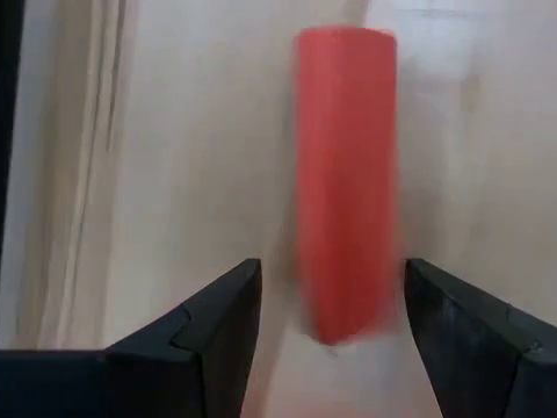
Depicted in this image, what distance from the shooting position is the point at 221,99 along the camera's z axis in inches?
4.09

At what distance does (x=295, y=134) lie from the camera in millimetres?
102

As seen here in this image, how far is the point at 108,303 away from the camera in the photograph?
119 mm

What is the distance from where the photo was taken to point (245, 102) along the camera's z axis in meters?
0.103

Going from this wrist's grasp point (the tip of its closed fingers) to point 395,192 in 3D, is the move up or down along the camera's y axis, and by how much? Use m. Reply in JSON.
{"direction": "up", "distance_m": 0.025}

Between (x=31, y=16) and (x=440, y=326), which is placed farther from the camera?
(x=31, y=16)

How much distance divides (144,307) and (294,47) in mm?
87

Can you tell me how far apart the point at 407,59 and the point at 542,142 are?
0.042 m

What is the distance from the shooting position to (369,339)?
11.0 centimetres

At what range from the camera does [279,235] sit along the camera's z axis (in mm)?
108

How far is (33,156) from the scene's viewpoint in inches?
4.48

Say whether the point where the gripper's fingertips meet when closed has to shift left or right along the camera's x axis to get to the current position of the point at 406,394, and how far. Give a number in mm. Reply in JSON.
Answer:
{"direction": "right", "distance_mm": 22}

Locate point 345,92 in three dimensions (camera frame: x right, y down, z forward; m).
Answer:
(0.016, -0.028, 0.088)

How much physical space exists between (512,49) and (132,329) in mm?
134

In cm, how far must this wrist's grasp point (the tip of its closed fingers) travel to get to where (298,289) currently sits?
1.2

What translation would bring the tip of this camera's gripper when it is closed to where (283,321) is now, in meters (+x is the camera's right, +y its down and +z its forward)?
(-0.016, 0.014, 0.004)

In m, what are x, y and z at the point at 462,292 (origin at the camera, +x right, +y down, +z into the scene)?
(0.040, 0.018, 0.079)

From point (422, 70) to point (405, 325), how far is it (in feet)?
0.235

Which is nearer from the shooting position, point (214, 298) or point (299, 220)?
point (214, 298)

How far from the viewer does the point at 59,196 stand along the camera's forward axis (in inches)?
4.53

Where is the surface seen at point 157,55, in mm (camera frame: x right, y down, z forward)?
(-33, -42, 104)

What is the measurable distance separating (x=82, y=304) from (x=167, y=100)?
6.9cm

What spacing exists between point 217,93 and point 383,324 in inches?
3.19

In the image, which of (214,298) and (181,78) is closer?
(214,298)

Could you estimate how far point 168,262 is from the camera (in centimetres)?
11.4
